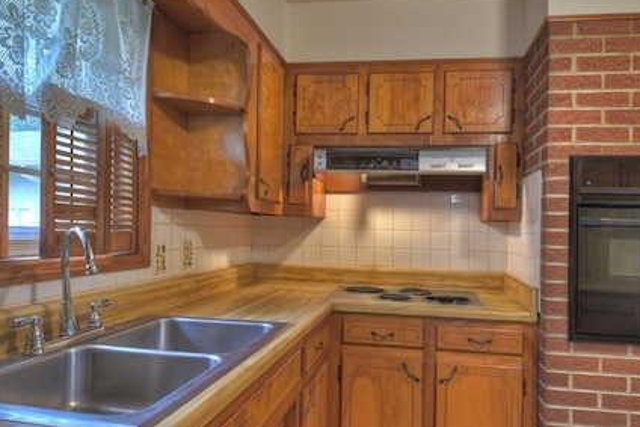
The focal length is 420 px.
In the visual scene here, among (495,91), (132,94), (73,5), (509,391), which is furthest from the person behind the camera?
(495,91)

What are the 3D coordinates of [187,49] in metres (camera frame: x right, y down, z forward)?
(-0.57, -0.72, 1.92)

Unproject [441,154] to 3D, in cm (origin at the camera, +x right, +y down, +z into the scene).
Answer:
(63, -30, 210)

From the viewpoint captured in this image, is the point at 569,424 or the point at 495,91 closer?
the point at 569,424

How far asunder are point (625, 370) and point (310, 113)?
191cm

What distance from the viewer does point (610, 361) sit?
5.25ft

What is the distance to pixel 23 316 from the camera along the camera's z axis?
4.00 ft

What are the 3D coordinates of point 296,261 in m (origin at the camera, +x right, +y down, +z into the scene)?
(-0.13, 0.30, 2.65)

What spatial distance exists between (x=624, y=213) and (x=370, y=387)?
134cm

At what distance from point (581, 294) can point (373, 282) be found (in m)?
1.16

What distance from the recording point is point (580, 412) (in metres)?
1.62

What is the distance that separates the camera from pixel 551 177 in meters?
1.66

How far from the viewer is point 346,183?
2.53 m

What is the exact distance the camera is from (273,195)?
2.20 meters

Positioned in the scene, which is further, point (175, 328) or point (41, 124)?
point (175, 328)

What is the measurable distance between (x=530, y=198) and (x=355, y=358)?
3.72ft

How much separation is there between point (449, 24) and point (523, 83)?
51 cm

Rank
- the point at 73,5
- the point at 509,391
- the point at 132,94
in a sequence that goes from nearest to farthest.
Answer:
the point at 73,5, the point at 132,94, the point at 509,391

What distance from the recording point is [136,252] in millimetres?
1690

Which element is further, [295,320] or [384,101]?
[384,101]

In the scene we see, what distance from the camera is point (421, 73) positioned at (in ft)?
7.24

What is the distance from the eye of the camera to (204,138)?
1947mm

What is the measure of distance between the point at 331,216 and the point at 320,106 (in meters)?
0.68
